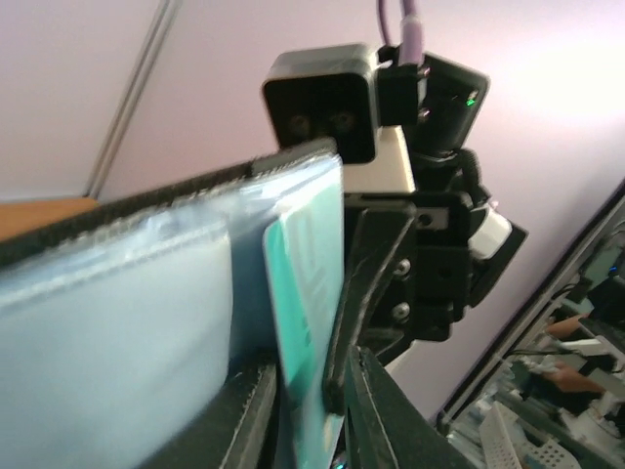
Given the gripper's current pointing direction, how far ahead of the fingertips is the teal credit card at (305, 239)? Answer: 0.4 in
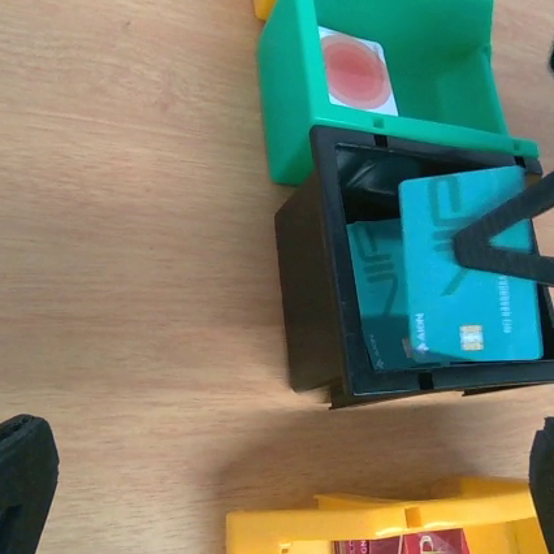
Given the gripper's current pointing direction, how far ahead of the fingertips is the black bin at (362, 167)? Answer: 6.9 in
